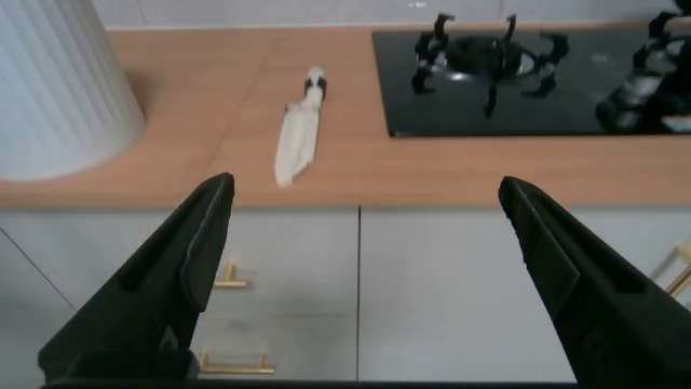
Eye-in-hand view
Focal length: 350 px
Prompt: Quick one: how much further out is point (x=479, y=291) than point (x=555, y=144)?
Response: Approximately 3.7 inches.

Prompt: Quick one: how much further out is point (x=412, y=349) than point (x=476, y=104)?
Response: Approximately 5.9 inches.

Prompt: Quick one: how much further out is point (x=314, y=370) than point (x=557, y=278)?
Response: Approximately 22.2 inches.

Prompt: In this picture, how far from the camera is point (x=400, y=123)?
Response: Approximately 16.4 inches.

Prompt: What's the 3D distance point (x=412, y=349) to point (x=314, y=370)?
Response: Approximately 7.6 inches.

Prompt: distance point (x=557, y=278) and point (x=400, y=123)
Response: Approximately 13.4 inches.

